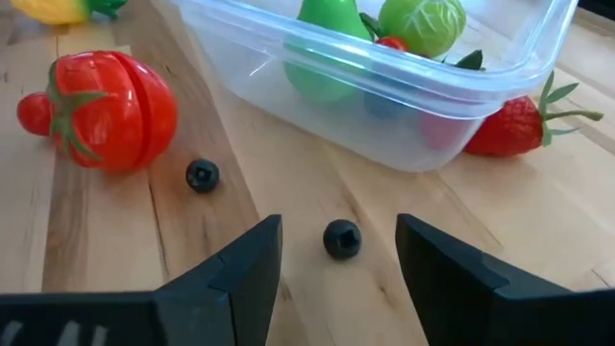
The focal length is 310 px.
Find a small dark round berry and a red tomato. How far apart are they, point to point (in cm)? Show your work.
Small dark round berry: pixel (342, 234), depth ≈ 12.5 cm
Red tomato: pixel (113, 121), depth ≈ 12.6 cm
Difference in the image plane ≈ 10.4 cm
Depth difference = 12.6 - 12.5 = 0.1 cm
Total distance = √(difference in the image plane² + depth difference²) = √(10.4² + 0.1²) = 10.4 cm
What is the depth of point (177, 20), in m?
0.27
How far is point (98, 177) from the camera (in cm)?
15.4
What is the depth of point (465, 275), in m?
0.07
